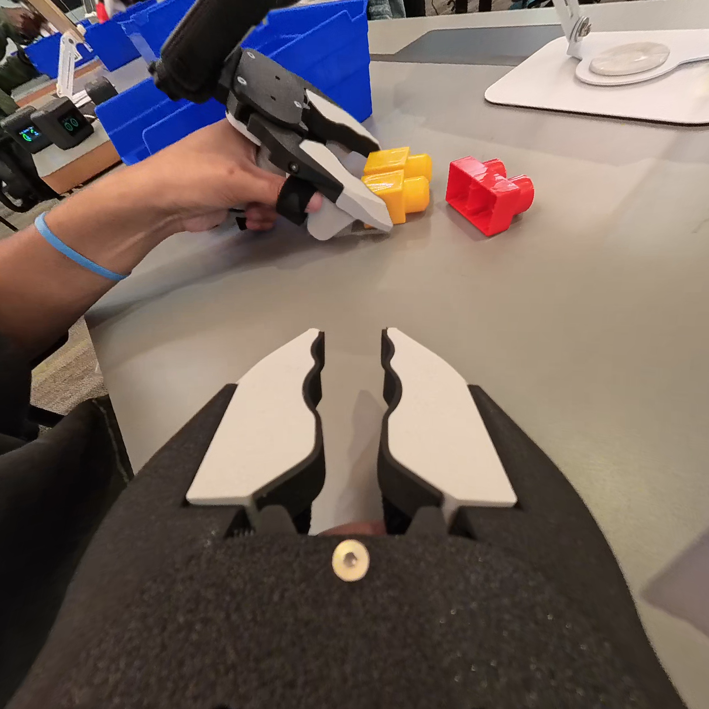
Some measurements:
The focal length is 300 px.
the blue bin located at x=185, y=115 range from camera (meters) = 0.268
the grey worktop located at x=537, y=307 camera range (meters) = 0.190
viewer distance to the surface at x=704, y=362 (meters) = 0.150
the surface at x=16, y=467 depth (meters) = 0.198
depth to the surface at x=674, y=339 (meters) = 0.159
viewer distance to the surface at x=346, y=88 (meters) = 0.356
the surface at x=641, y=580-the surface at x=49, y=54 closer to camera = surface at x=641, y=580
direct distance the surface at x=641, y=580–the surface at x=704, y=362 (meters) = 0.111
